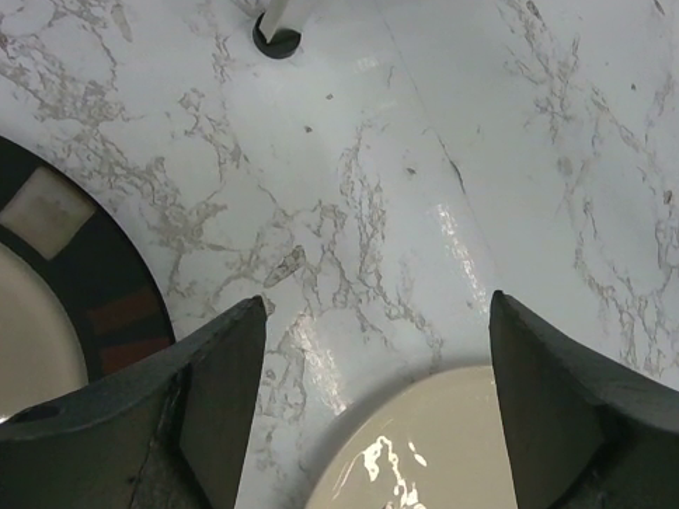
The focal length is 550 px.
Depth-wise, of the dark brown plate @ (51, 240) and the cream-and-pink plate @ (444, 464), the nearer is the dark brown plate.
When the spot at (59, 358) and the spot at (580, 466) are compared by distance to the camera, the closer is the spot at (580, 466).
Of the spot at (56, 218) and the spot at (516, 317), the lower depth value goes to the spot at (516, 317).
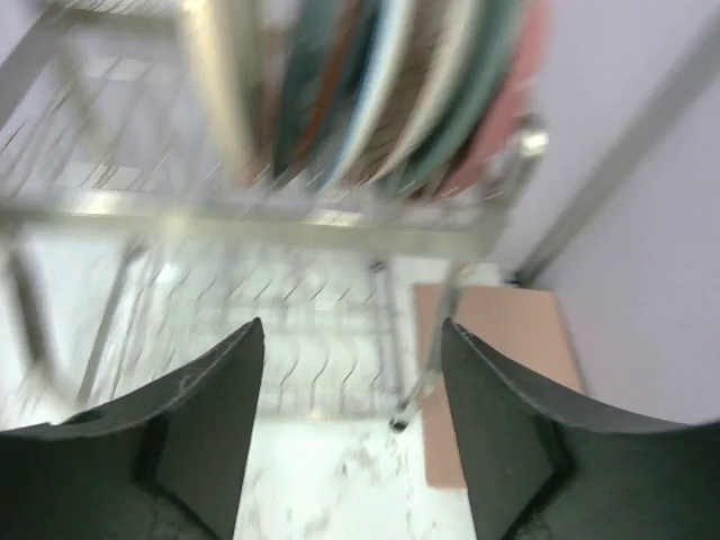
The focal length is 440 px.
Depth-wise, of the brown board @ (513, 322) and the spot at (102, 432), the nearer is the spot at (102, 432).
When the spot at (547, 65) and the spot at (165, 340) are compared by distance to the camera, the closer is the spot at (547, 65).
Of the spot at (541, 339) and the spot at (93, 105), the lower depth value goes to the spot at (93, 105).
